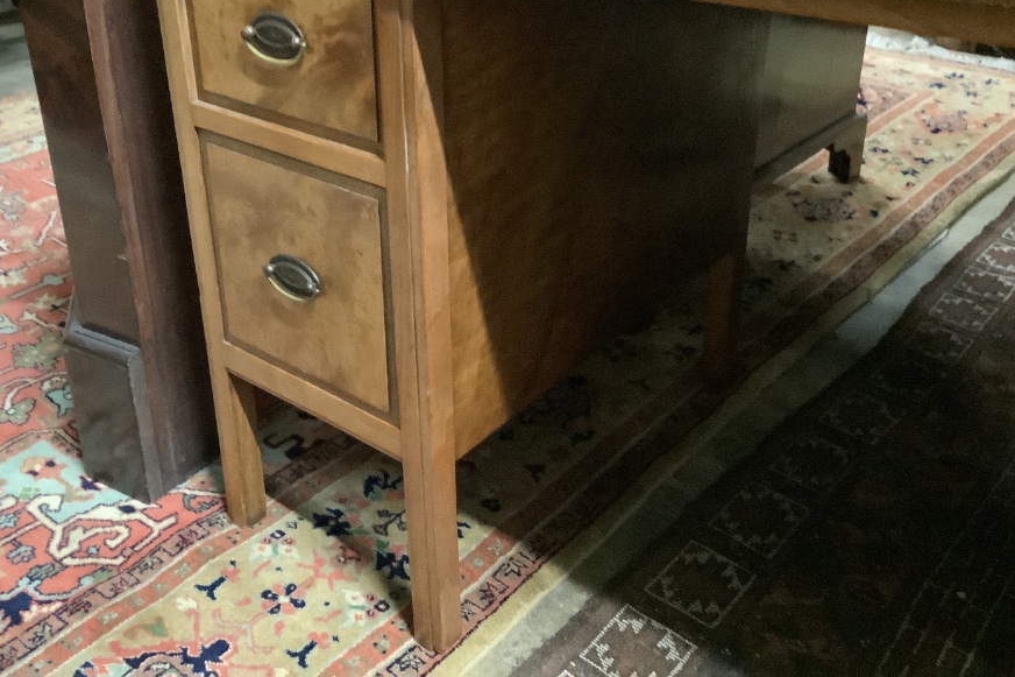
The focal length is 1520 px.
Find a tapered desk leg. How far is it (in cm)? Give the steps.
Location: (432, 544)
Endpoints: (420, 437), (439, 649)
Span in pixels = sqrt((439 - 420)^2 + (649 - 437)^2) = 213 px
Actual span: about 19.6 cm
Depth = focal length * actual span / span in pixels = 1520 * 19.6 / 213 = 139.9 cm
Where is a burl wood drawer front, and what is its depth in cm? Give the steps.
Location: (311, 242)
Endpoints: (221, 138), (378, 410)
Span in pixels = sqrt((378 - 221)^2 + (410 - 138)^2) = 314 px
Actual span: about 28.8 cm
Depth = focal length * actual span / span in pixels = 1520 * 28.8 / 314 = 139.4 cm
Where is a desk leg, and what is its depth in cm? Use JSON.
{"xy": [430, 337], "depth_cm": 132.1}
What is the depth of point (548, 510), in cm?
160.8
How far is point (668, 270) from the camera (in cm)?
164.3
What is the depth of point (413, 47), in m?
1.22
